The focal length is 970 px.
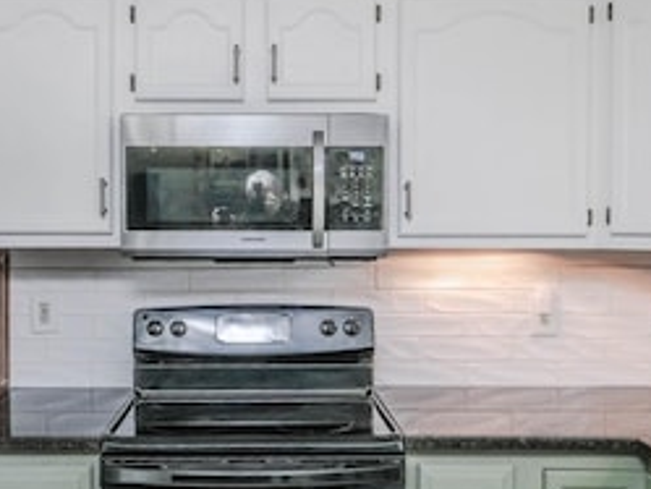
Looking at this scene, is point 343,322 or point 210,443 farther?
point 343,322

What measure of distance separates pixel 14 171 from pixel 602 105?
1.69 meters

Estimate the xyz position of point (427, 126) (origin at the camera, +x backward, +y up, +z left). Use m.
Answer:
(-2.84, 0.34, -0.29)

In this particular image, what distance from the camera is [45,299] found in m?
3.07

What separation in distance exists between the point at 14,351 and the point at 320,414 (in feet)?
3.42

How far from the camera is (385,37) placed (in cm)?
283

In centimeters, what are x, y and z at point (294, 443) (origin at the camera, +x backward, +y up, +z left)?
(-244, -50, 8)

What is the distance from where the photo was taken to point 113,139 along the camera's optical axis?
2.76 metres

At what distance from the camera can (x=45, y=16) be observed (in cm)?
274

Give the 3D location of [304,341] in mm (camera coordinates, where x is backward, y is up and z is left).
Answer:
(-2976, -297, 69)

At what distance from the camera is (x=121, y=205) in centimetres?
275

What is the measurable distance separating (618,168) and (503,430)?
806 mm

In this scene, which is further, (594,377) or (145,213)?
(594,377)

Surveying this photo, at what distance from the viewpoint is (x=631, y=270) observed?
10.6 ft

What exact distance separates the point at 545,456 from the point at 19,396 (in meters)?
1.58

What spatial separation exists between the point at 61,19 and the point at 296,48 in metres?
0.68

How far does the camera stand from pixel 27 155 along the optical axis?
275 cm

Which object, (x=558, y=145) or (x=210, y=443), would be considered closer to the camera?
(x=210, y=443)

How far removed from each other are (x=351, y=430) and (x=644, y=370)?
46.2 inches

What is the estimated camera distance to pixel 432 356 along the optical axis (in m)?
3.19

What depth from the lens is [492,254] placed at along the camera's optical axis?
3180 millimetres
